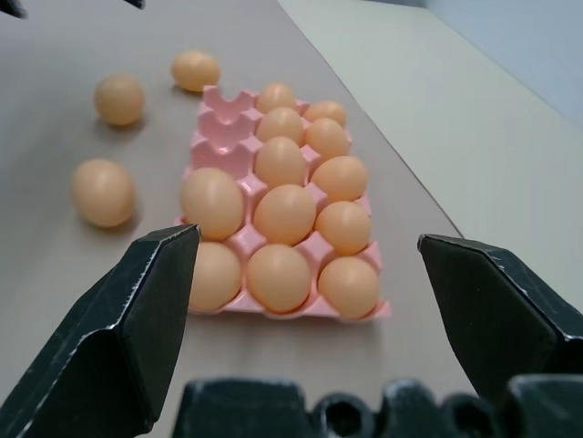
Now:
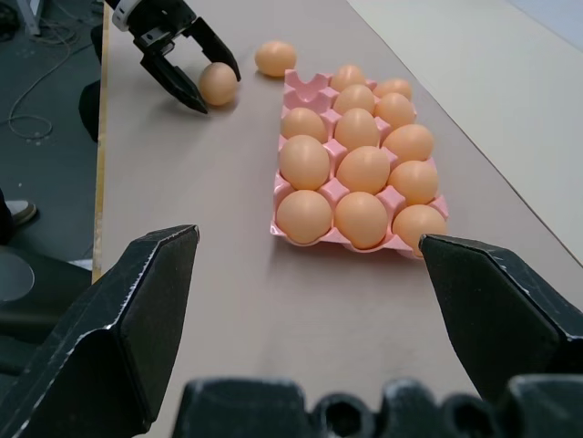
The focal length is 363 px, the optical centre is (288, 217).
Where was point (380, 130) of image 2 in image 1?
[308, 162]
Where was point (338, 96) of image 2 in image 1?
[262, 120]
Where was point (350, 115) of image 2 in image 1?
[272, 145]
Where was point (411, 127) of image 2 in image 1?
[343, 159]
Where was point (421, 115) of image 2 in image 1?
[356, 144]
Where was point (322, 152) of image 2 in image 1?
[235, 192]
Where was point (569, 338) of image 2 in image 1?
on the gripper
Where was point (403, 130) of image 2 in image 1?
[333, 164]
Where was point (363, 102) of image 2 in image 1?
[289, 129]
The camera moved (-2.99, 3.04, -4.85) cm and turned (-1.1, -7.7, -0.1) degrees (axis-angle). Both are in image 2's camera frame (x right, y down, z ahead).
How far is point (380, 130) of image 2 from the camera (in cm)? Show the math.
In image 1: (308, 162)
Lens distortion: small
With the camera's turn undone = (308, 162) rotated by (1.1, 7.7, 0.1) degrees = (358, 154)
Disparity in y = 154 - 130 = 24 px
Pixels from centre = 154 - 217 = -63 px
Depth = (focal length * move down - pixels from centre * move ahead) / disparity = (363 * 3.04 - (-63) * (-4.85)) / 24 = (1103.52 - 305.55) / 24 = 797.97 / 24 = 33.2 cm
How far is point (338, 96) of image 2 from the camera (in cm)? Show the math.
In image 1: (262, 120)
Lens distortion: small
With the camera's turn undone = (262, 120) rotated by (1.1, 7.7, 0.1) degrees = (311, 113)
Disparity in x = 311 - 338 = -27 px
Pixels from centre = 311 - 288 = 23 px
Depth = (focal length * move right - pixels from centre * move ahead) / disparity = (363 * (-2.99) - 23 * (-4.85)) / (-27) = (-1085.37 - (-111.55)) / (-27) = -973.82 / (-27) = 36.1 cm
